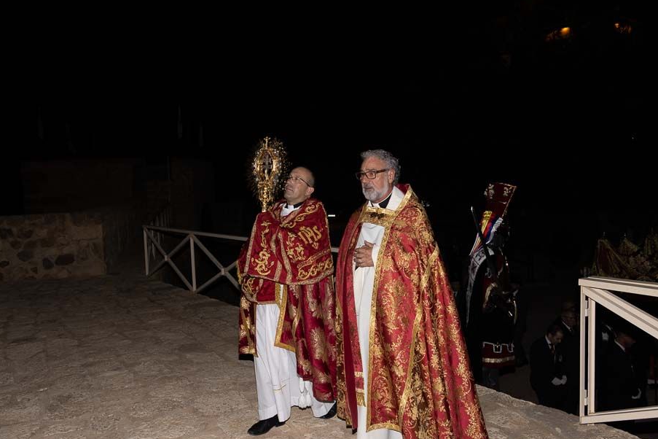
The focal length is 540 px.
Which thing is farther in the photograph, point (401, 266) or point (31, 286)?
point (31, 286)

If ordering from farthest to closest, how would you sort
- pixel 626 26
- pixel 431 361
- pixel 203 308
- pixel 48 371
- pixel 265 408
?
pixel 626 26, pixel 203 308, pixel 48 371, pixel 265 408, pixel 431 361

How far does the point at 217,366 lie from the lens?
4.98m

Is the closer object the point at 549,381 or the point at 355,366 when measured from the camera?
the point at 355,366

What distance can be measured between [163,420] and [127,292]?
5.12 m

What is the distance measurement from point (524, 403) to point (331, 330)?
1.60 meters

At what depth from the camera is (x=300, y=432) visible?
11.8 feet

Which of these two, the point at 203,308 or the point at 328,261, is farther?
the point at 203,308

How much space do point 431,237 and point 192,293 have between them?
5.98 metres

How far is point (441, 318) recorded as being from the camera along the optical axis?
296 centimetres

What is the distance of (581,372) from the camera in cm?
371

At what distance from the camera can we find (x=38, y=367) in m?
5.04

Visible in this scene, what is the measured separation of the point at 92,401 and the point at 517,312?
435 centimetres

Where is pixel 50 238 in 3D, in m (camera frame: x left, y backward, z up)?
(5.09, -9.78, -0.35)

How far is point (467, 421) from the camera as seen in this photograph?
113 inches

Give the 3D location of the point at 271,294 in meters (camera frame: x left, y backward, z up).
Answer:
(0.39, -3.63, -0.51)

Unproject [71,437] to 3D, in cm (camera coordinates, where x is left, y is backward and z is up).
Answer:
(175, -358, -147)

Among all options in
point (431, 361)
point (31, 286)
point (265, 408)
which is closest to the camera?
point (431, 361)

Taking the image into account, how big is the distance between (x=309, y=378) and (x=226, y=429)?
68 centimetres

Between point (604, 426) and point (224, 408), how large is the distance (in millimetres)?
2631

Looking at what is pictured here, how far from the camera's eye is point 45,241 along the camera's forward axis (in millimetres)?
9761

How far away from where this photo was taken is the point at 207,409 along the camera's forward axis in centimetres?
401

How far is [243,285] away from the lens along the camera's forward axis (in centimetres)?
365
